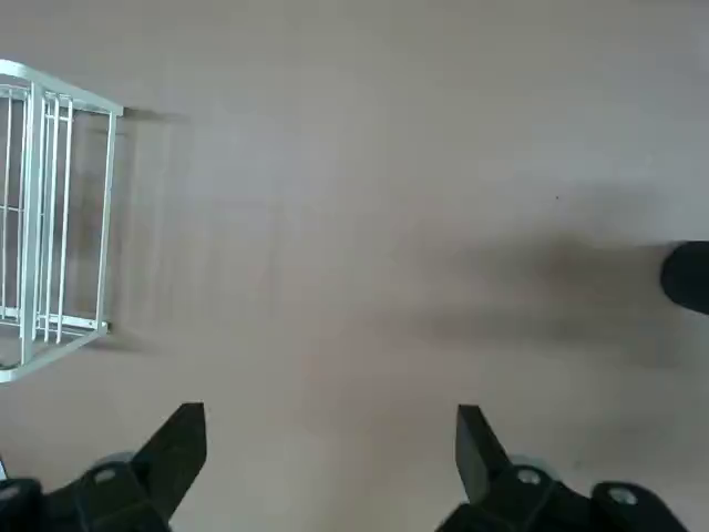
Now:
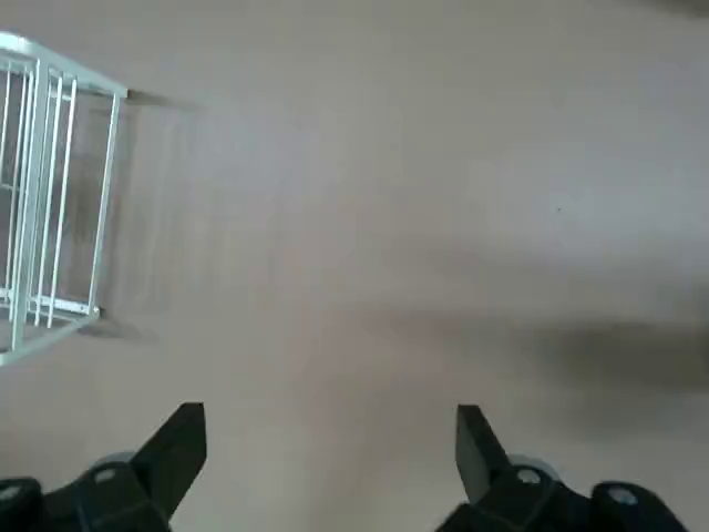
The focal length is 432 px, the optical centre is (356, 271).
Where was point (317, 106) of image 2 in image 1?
[309, 112]
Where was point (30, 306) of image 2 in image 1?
[40, 323]
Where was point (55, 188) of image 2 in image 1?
[58, 207]
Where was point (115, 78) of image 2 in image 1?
[111, 97]
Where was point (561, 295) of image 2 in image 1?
[563, 286]
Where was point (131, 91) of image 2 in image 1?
[127, 109]
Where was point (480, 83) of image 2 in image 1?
[469, 79]
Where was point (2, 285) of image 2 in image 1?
[13, 305]
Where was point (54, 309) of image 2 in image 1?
[63, 326]
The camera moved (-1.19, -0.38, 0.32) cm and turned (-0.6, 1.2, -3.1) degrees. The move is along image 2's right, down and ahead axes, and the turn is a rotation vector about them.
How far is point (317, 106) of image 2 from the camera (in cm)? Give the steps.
Match in image 1: (309, 112)
Lens distortion: small
Corrected for the turn = (309, 112) rotated by (0.6, -1.2, 3.1) degrees = (308, 104)
Parallax in x = 308 - 317 = -9 px, too small to triangulate
Estimated depth ≈ 56.3 cm
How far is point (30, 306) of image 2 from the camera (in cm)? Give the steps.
Match in image 1: (40, 323)
Lens distortion: small
Corrected for the turn = (40, 323) rotated by (0.6, -1.2, 3.1) degrees = (24, 302)
Parallax in x = 24 - 30 = -6 px, too small to triangulate
Estimated depth ≈ 58.4 cm
